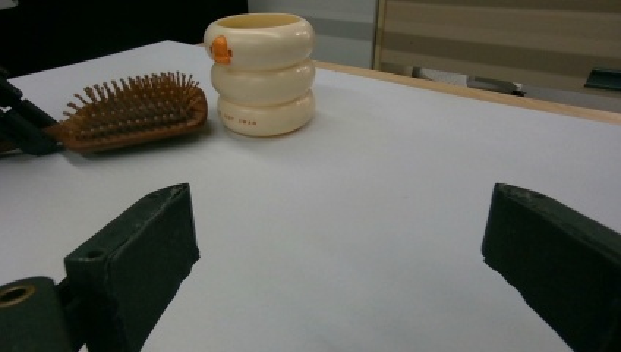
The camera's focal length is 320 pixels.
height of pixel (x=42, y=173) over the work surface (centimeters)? Roughly 0.0 cm
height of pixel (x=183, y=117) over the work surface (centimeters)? Roughly 2.5 cm
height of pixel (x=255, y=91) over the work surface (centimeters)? Roughly 5.2 cm
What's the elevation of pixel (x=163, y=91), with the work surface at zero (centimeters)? Roughly 4.1 cm
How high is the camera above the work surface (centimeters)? Roughly 15.9 cm
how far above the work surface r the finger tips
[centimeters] Roughly 8.5 cm
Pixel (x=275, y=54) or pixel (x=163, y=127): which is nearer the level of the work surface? Pixel (x=163, y=127)
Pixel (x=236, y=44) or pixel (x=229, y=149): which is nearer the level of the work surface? Pixel (x=229, y=149)
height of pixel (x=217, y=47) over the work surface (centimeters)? Roughly 8.9 cm
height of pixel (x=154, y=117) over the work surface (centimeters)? Roughly 2.8 cm
